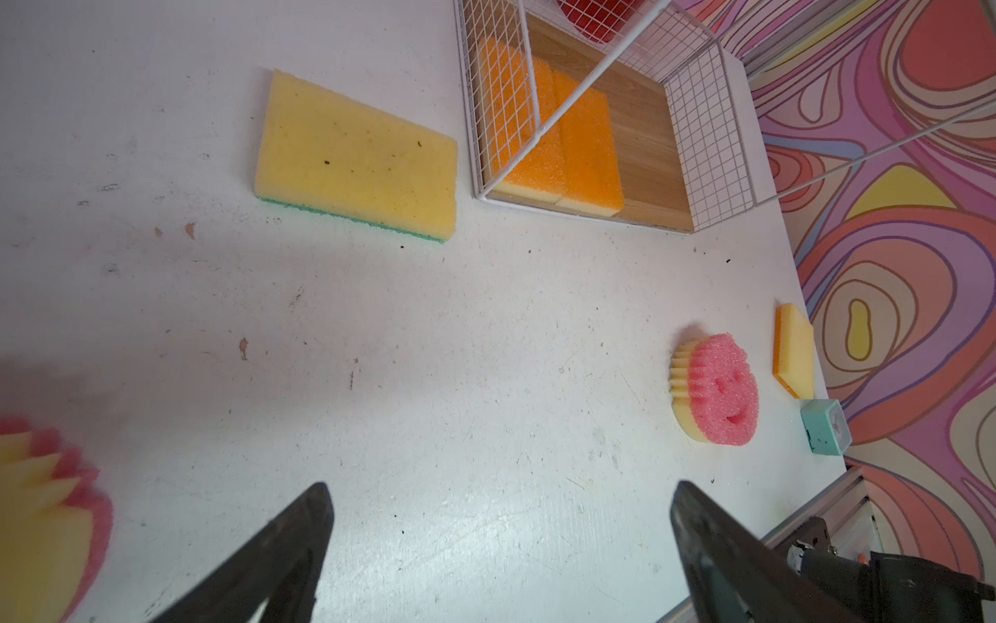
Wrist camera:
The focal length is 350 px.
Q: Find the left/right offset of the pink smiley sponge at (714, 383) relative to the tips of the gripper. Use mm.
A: Something like 211 mm to the right.
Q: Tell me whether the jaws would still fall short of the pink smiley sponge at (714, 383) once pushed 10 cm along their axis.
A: yep
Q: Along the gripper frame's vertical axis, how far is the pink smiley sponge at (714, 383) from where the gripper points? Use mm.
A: Go 128 mm down.
